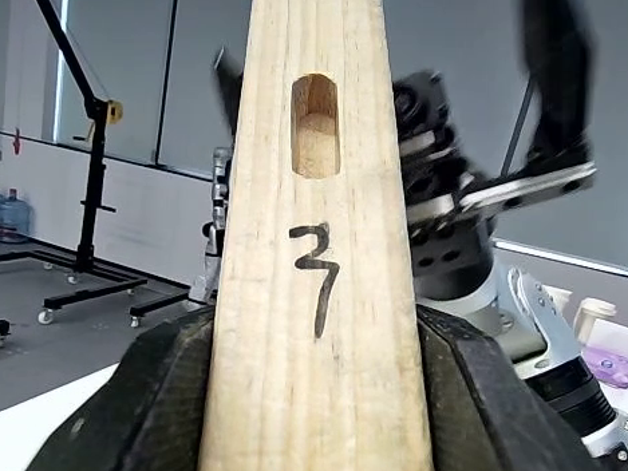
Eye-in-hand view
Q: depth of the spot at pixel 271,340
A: 75 millimetres
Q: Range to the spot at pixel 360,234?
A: 87 millimetres
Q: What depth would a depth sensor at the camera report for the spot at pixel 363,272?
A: 83 millimetres
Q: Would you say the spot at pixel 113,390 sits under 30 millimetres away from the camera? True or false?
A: false
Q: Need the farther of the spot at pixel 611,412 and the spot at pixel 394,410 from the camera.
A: the spot at pixel 611,412
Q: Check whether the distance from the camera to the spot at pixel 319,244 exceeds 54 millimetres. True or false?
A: true
